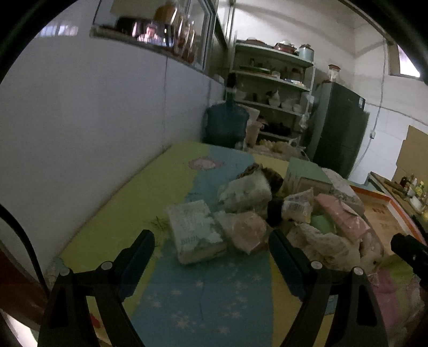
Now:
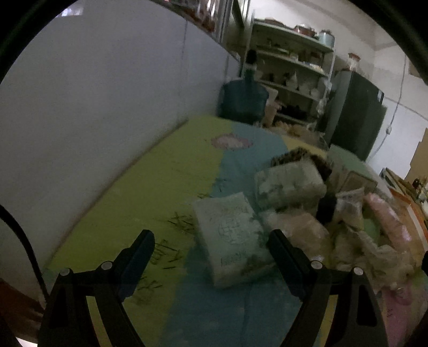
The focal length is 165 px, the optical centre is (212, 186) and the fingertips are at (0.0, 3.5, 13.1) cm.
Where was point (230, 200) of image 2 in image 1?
[192, 205]
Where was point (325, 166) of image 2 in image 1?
[276, 176]
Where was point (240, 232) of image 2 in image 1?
[196, 224]
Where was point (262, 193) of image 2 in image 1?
[220, 200]
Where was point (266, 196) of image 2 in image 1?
[223, 202]
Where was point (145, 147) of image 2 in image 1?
[134, 171]
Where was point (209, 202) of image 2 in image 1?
[177, 206]
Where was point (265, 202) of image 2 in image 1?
[222, 207]
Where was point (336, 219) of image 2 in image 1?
[285, 217]
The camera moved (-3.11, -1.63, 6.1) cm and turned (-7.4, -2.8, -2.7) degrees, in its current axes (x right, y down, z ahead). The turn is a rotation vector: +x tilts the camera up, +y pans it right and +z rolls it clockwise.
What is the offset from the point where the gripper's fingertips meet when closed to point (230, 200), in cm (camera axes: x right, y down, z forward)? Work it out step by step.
Match in image 1: (192, 205)
Lens distortion: small
With the camera's turn undone = (192, 205) rotated by (7.4, 2.8, 2.7) degrees = (200, 183)
Parallax in x = 200 - 230 = -30 px
Pixels from centre = 200 - 212 = -12 px
Depth = (focal length × move right - pixels from centre × move ahead) / parallax = (165 × (-3.11) - (-12) × 6.1) / (-30) = (-513.15 - (-73.2)) / (-30) = -439.95 / (-30) = 14.7 cm
Right of the camera = (x - centre x) × depth / focal length = (230 - 212) × 14.7 / 165 = 1.6 cm
Down from the camera = (y - centre y) × depth / focal length = (200 - 186) × 14.7 / 165 = 1.2 cm
Offset = (right, down, depth) - fingertips = (1.6, 1.2, 14.7) - (0.0, 3.5, 13.1) = (1.6, -2.3, 1.6) cm
Would the fingertips close on that exact spot? no
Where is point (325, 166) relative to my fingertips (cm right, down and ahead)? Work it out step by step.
Match in image 1: (276, 176)
Lens distortion: too large to triangulate
Depth by eye ≈ 16.9 cm
Right of the camera ≈ 14.0 cm
Down from the camera ≈ -2.4 cm
Offset = (right, down, depth) - fingertips = (14.0, -2.4, 16.9) - (0.0, 3.5, 13.1) = (14.0, -5.9, 3.8) cm
Would the fingertips close on that exact spot? no
